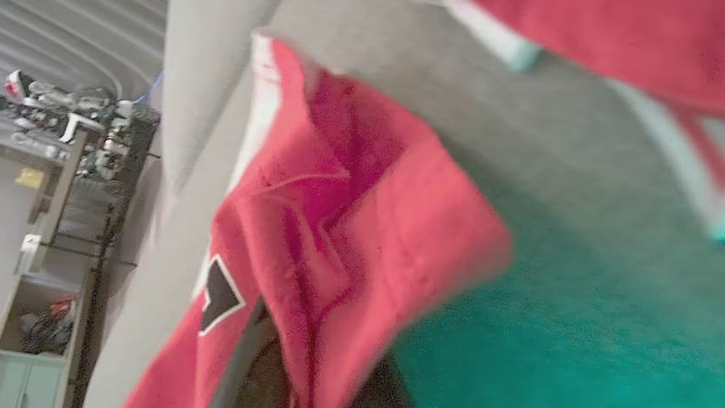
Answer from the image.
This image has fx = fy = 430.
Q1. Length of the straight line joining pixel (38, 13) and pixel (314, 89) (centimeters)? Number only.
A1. 367.1

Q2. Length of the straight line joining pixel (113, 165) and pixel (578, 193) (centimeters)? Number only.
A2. 292.9

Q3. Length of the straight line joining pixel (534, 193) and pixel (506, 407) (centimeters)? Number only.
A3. 5.2

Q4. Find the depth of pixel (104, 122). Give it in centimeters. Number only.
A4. 243.4

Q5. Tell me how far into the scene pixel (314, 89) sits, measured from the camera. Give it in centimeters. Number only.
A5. 12.2

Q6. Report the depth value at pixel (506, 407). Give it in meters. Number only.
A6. 0.109

